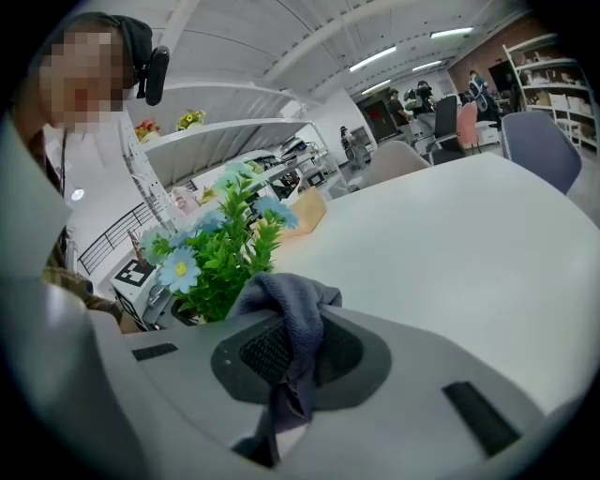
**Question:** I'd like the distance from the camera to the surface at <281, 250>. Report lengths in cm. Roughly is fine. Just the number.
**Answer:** 37

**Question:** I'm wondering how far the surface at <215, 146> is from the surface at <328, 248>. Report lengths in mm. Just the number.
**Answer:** 1215

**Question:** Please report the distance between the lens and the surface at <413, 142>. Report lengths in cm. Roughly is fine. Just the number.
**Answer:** 124

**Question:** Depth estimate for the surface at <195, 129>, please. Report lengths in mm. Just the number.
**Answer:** 553

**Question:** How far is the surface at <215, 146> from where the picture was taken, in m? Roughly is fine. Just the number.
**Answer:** 0.89

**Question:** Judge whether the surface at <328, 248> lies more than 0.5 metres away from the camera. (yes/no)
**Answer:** no

